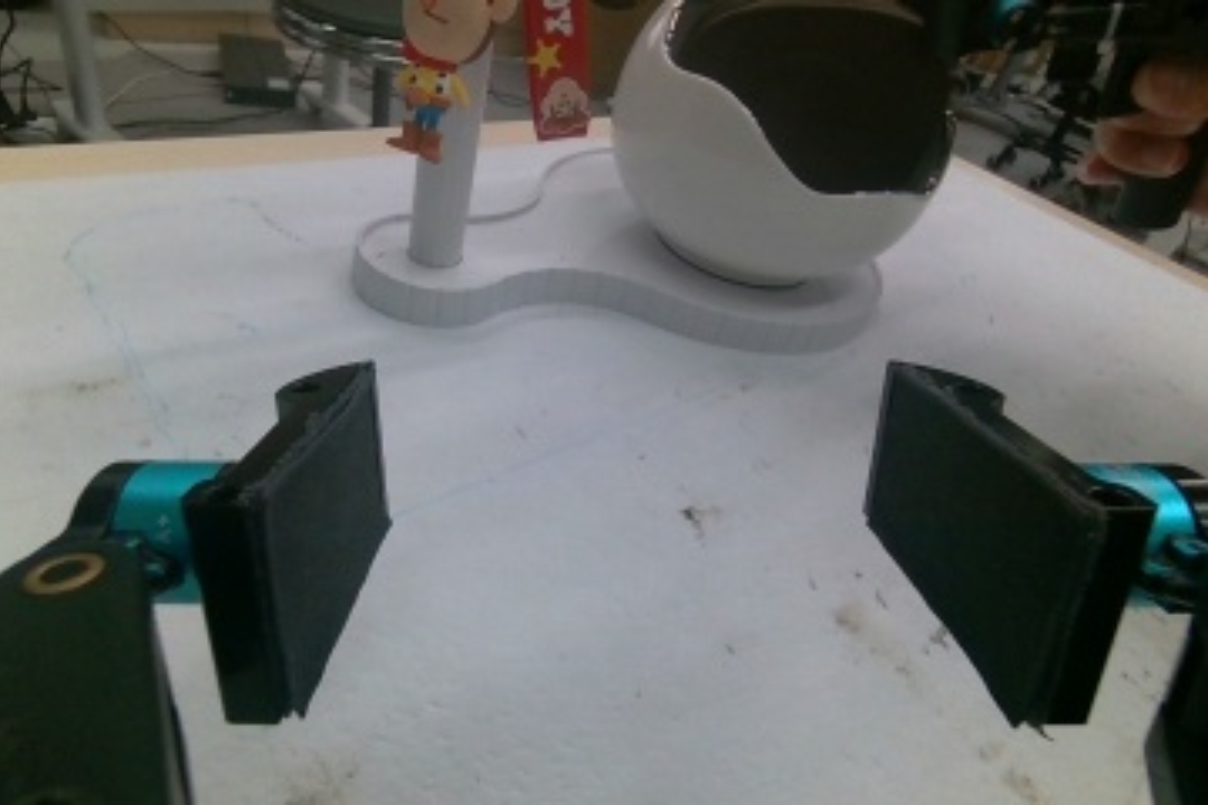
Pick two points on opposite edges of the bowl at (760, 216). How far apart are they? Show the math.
Actual size ≈ 12.6 cm
Edge pixels: (615, 142), (951, 142)
Size in the image = 951 - 615 = 336 px
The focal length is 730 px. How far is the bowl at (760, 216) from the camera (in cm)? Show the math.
Depth = focal length · actual size / size in the image = 730 · 12.6 / 336 = 27.4 cm
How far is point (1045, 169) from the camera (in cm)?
300.9
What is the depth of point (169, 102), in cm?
178.8
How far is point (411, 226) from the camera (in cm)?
28.4
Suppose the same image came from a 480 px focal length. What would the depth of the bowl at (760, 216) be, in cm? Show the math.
Depth = focal length · actual size / size in the image = 480 · 12.6 / 336 = 18.0 cm
